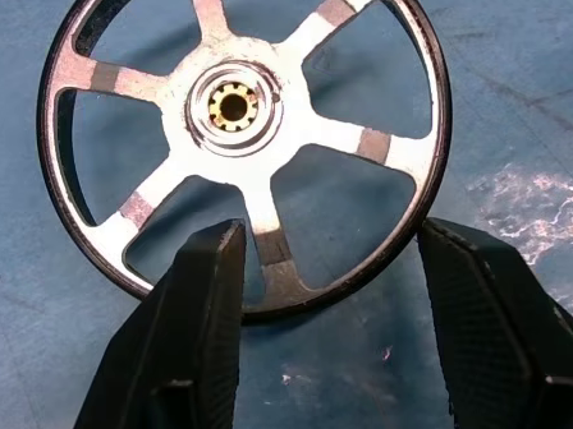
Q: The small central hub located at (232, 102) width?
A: 1.0 centimetres, roughly.
